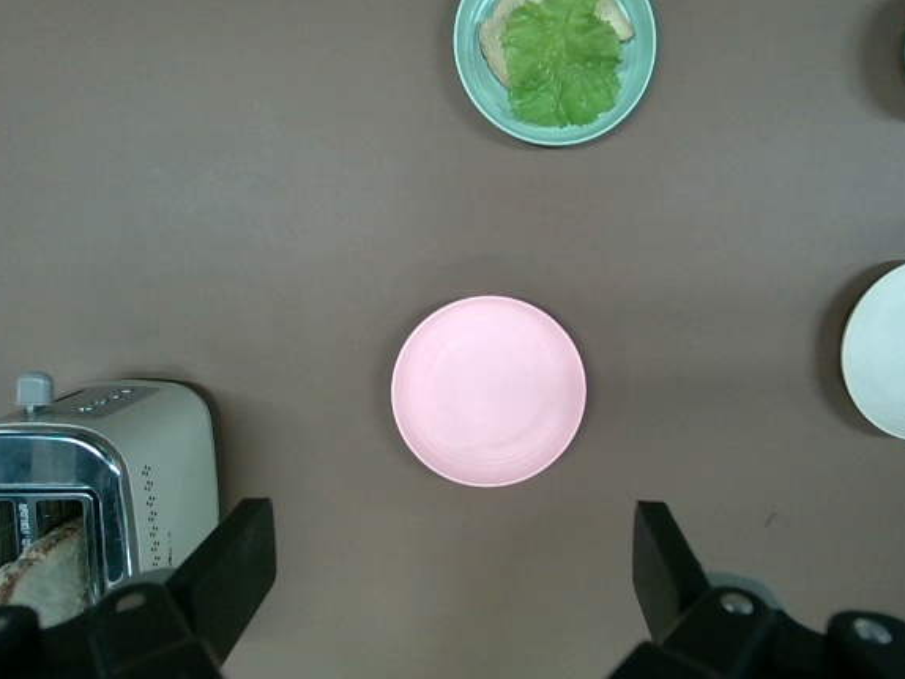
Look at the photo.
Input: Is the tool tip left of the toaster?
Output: no
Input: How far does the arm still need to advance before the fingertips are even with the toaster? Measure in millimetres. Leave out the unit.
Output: 289
